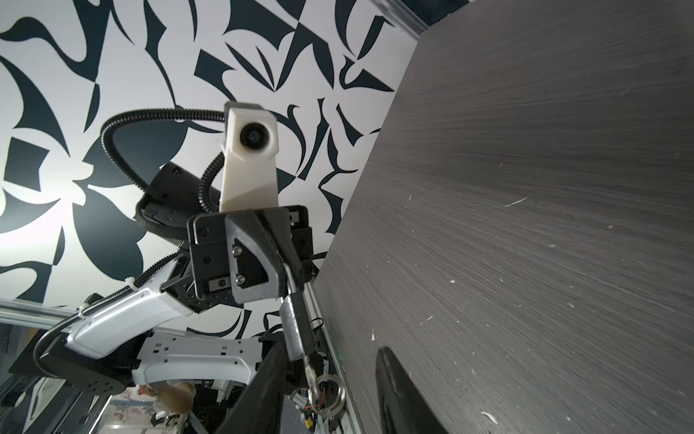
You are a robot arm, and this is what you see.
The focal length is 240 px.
Q: quick q: the padlock @ (296, 323) under 8 centimetres from the cam? Write 1 for yes and 0 for no.
A: 0
Q: quick q: the point at (318, 28) under 150 centimetres from the cam? Write 1 for yes and 0 for no.
A: 1
Q: quick q: the point at (238, 354) under 21 centimetres from the cam? Write 1 for yes and 0 for no.
A: 0
Q: quick q: the point at (172, 29) under 87 centimetres from the cam? Write 1 for yes and 0 for no.
A: 1
Q: quick q: the point at (262, 187) under 40 centimetres from the cam? Write 1 for yes and 0 for no.
A: 1
